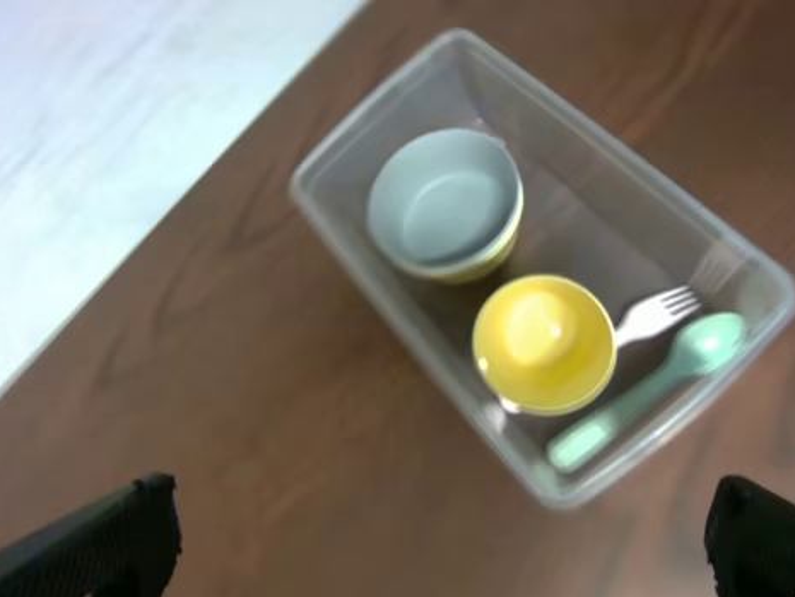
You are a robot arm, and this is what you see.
If a label said the container at x=619, y=233 is shorter than the yellow bowl at x=542, y=332, would the label be inaccurate? yes
Which side of the frame, left or right, is free of the yellow bowl at x=542, y=332? left
If a short strip of tape had to go all the way around its width, which is it less likely to reach around, the container at x=619, y=233 or the yellow bowl at x=542, y=332? the container
